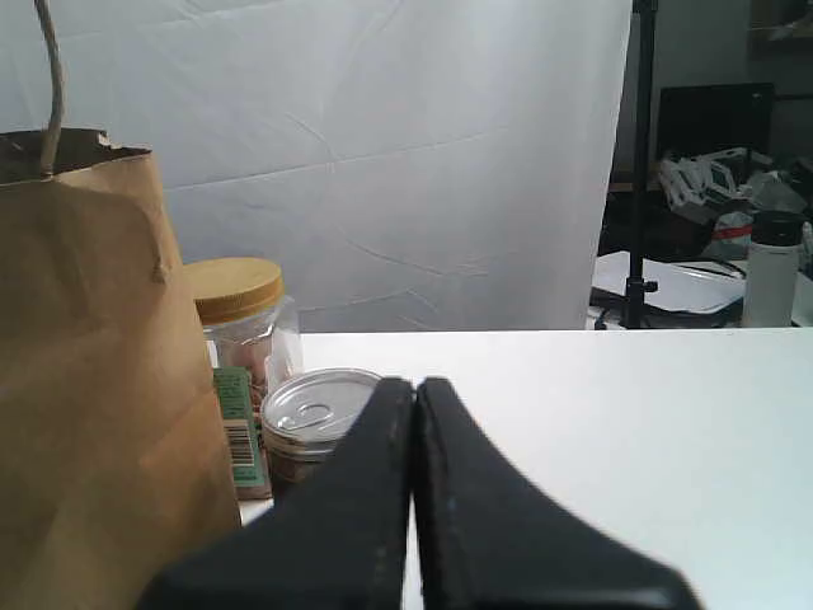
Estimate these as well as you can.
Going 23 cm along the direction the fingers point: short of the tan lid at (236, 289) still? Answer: yes
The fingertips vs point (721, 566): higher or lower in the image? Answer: higher
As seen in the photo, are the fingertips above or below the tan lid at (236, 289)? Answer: below
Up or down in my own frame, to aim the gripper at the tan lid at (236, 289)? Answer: down
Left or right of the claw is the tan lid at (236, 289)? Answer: left
